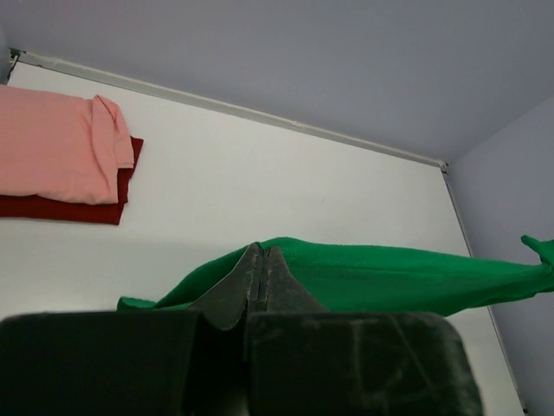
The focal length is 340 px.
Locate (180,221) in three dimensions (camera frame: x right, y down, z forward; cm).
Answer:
(-18.2, 1.6, 62.3)

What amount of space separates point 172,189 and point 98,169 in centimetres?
13.3

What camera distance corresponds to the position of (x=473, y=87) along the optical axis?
0.80 m

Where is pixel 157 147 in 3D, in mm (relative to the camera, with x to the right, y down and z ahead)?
(-244, -130, 673)

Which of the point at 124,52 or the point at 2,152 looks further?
the point at 124,52

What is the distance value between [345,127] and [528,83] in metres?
0.44

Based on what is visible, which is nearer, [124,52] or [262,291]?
[262,291]

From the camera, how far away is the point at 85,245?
0.54 m

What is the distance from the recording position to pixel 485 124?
3.030ft

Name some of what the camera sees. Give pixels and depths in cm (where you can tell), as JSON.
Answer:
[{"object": "folded salmon pink t-shirt", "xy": [52, 156], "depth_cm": 53.3}, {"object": "green cloth", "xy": [390, 278]}, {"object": "folded dark red t-shirt", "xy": [61, 208], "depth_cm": 52.9}]

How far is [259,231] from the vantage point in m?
0.68

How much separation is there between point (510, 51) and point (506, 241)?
471mm

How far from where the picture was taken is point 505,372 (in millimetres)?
783

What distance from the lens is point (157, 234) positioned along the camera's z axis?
1.950 feet

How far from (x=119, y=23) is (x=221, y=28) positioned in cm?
18.7

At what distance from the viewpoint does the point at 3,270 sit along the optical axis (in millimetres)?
479

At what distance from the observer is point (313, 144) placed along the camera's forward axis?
2.829ft

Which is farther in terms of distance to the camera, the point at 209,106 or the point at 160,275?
the point at 209,106
